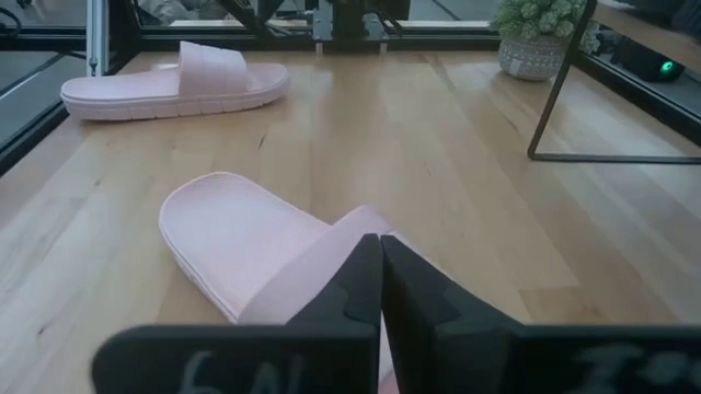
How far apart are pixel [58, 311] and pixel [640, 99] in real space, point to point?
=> 64.4 cm.
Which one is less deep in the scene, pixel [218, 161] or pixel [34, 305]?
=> Pixel [34, 305].
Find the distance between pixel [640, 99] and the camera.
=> 46.4 cm.
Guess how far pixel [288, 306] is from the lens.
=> 16.5 cm.
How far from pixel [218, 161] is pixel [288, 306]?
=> 22.3 cm.
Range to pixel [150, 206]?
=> 29.5 cm.
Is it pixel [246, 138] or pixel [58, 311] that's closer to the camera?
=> Pixel [58, 311].
